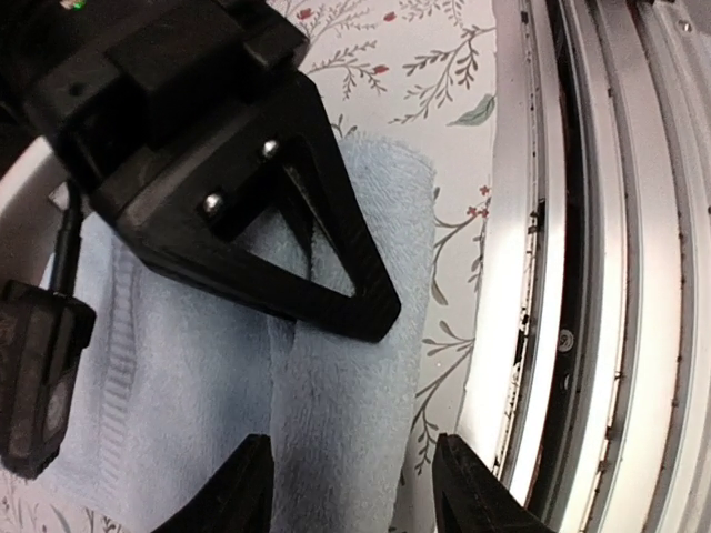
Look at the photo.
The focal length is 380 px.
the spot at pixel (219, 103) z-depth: 8.7 cm
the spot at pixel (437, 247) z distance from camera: 14.6 cm
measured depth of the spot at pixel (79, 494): 14.3 cm
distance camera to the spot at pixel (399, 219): 12.5 cm
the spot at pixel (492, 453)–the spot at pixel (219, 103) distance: 15.2 cm
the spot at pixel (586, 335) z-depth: 13.2 cm
